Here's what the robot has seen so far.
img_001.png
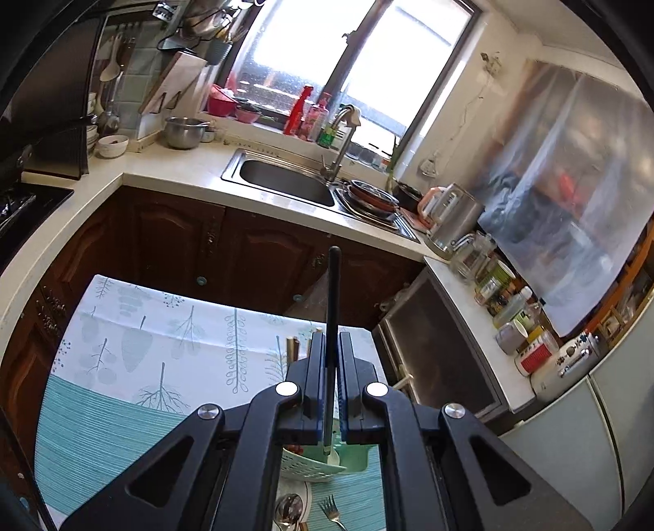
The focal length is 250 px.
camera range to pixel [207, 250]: 727 mm
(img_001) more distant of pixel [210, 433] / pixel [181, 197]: pixel [181, 197]
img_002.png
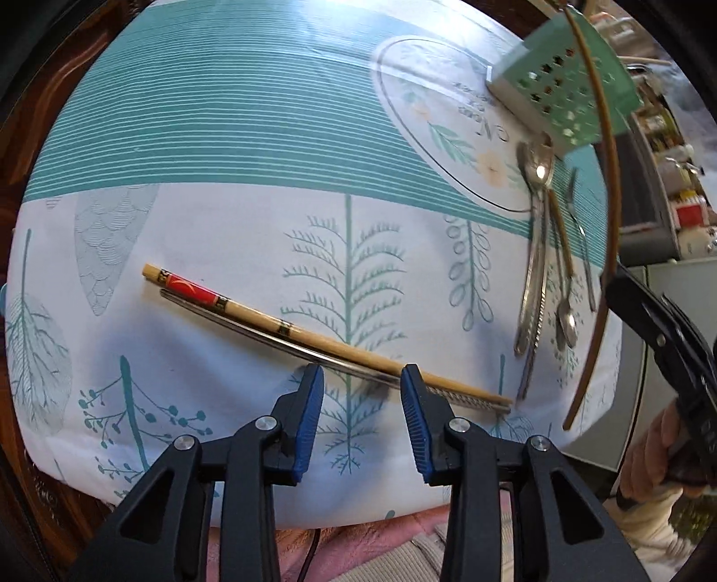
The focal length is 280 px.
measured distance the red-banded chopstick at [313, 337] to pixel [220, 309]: 44 mm
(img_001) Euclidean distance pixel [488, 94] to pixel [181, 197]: 1578 mm
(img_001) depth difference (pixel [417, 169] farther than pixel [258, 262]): 421 mm
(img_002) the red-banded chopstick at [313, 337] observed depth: 125 mm
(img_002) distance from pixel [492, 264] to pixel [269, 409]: 161 mm
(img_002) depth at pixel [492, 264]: 169 mm
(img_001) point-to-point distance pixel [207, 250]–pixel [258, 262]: 176 mm
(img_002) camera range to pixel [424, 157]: 155 mm
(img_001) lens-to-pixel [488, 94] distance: 901 mm
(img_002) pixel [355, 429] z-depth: 135 mm
